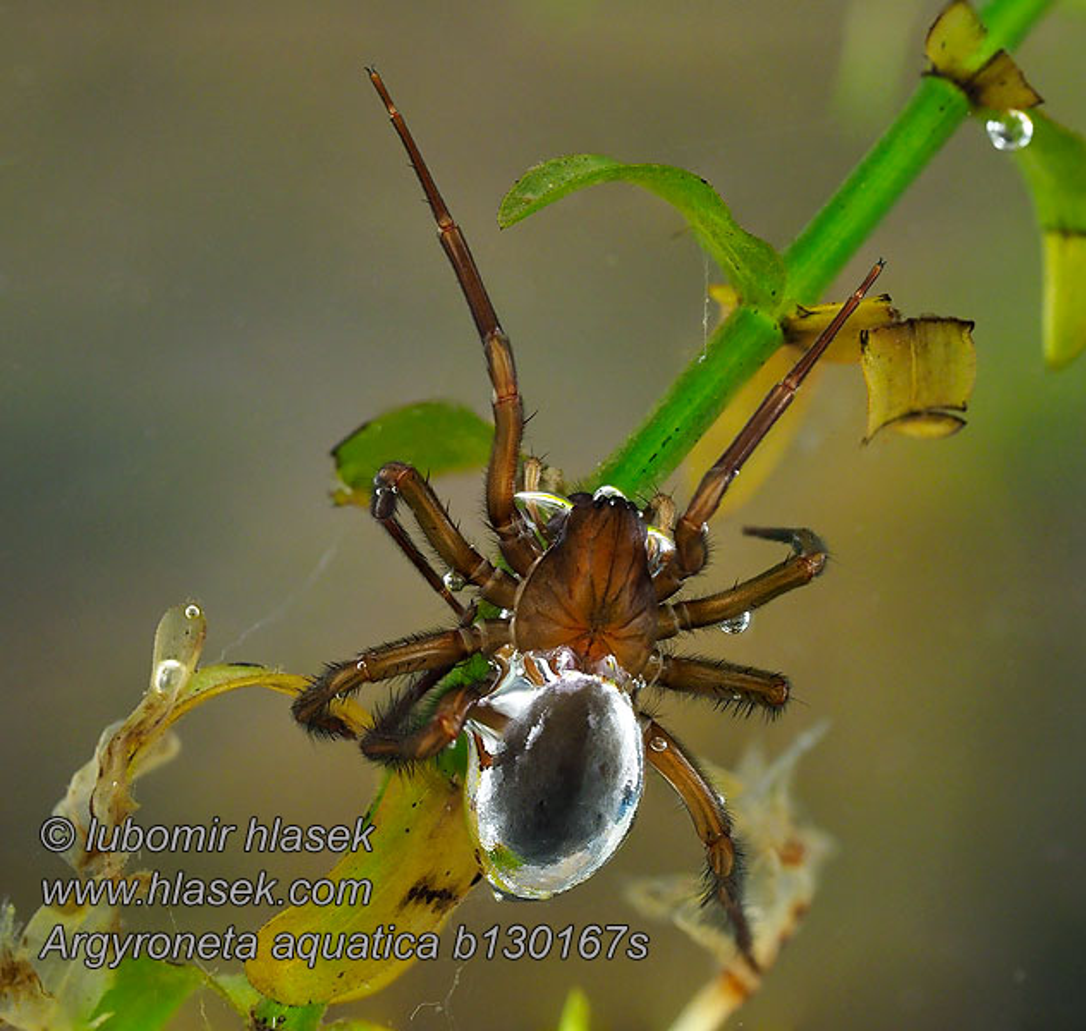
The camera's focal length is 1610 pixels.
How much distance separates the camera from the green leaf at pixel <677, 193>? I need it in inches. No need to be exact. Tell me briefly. The depth is 2 inches.
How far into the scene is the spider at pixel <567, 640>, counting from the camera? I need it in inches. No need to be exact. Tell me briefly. 2 inches from the camera.
